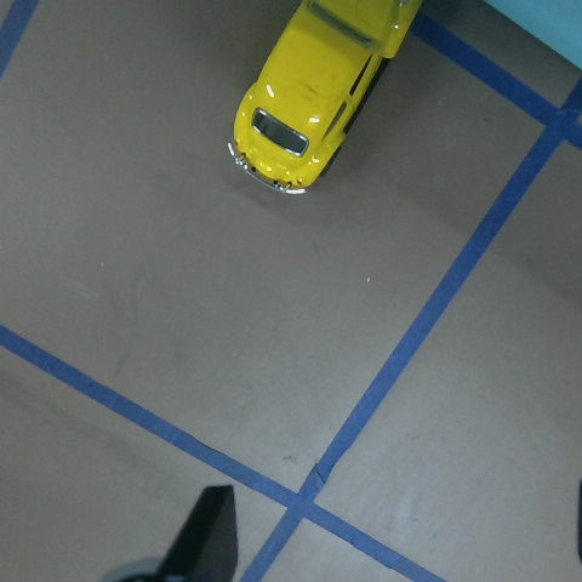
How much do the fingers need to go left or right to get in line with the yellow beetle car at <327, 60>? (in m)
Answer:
Looks like 0.026 m left.
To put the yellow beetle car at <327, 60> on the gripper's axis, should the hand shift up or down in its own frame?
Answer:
Move the gripper up.
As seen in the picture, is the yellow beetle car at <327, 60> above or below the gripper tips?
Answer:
The yellow beetle car at <327, 60> appears above the gripper tips in the picture.
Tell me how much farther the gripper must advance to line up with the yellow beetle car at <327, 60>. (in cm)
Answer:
Around 8.3 cm to go.
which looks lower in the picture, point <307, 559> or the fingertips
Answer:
Point <307, 559> is lower in the picture.
